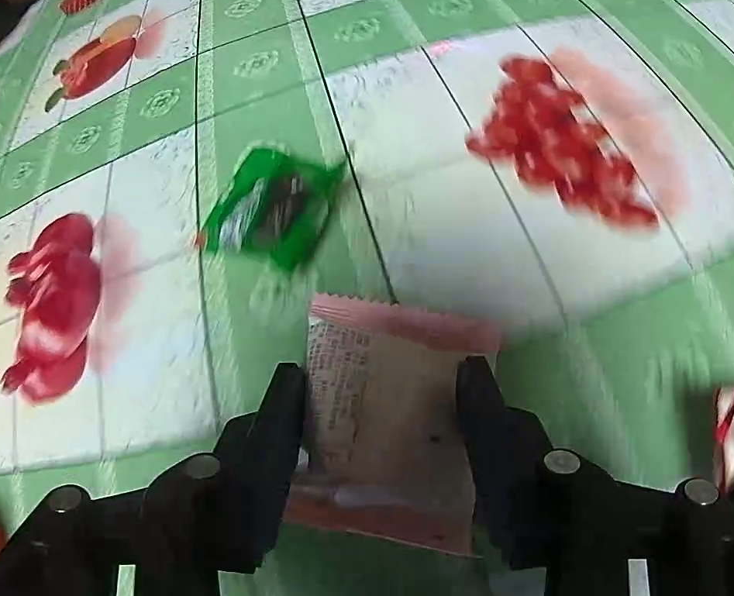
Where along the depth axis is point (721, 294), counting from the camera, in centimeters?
about 12.1 cm
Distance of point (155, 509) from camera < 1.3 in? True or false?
false
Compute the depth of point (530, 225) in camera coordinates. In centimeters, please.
about 14.3 cm
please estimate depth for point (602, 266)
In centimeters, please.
about 13.3 cm
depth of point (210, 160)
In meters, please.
about 0.182 m
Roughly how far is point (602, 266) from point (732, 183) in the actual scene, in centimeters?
about 7.1 cm
